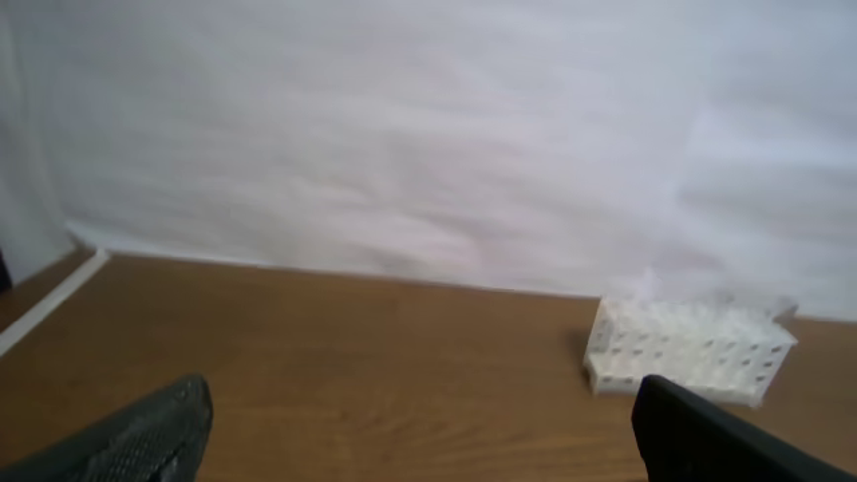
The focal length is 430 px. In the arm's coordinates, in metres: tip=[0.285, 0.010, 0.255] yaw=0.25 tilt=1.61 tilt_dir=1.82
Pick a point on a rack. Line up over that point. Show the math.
Rack: pixel (690, 351)
Spot straight below the gripper: below the picture
Offset right in the picture ~ 0.280 m
Offset up in the picture ~ 0.290 m
Picture right, in the arm's axes = (cos(yaw), sin(yaw)) = (cos(0.25), sin(0.25)) = (0.969, 0.247)
Picture up, in the arm's axes = (-sin(yaw), cos(yaw)) = (-0.247, 0.969)
Move = offset right * picture right + offset up * picture up = 0.280 * (0.969, 0.247) + 0.290 * (-0.247, 0.969) = (0.200, 0.350) m
Target = tip + move = (0.285, 0.010) + (0.200, 0.350) = (0.485, 0.360) m
Distance to move = sqrt(0.200**2 + 0.350**2) = 0.403 m
Lined up before the move (within 0.02 m)? 0.403 >= 0.02, so no
